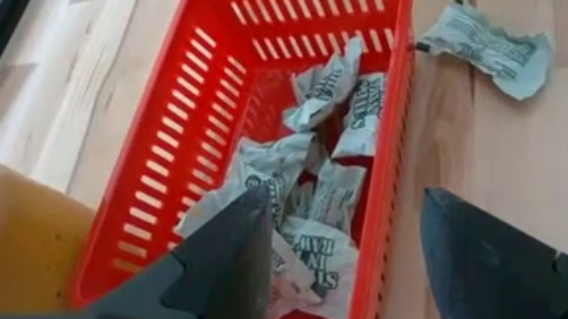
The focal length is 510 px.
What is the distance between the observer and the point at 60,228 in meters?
0.21

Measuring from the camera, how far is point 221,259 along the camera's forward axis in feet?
0.24

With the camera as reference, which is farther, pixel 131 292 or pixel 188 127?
pixel 188 127

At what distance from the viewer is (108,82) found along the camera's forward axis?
1.084 feet

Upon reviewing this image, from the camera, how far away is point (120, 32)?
348mm

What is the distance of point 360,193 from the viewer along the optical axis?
0.692 feet

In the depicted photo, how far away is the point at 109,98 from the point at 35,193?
127mm

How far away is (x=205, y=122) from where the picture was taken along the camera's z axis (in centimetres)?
24.6

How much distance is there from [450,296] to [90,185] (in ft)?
0.82

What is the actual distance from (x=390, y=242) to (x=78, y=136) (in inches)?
8.24

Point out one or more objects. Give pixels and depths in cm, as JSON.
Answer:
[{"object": "red basket", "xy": [186, 101], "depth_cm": 23.7}]

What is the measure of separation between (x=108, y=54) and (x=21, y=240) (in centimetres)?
19.0

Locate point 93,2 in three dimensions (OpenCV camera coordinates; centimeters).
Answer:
(-14.3, -11.8, 38.0)

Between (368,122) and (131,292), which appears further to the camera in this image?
(368,122)

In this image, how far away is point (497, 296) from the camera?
7.4 cm

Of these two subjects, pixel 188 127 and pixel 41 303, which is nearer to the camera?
pixel 41 303

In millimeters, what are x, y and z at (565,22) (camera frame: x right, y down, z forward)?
(122, -59, 211)

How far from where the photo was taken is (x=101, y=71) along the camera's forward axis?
13.31 inches
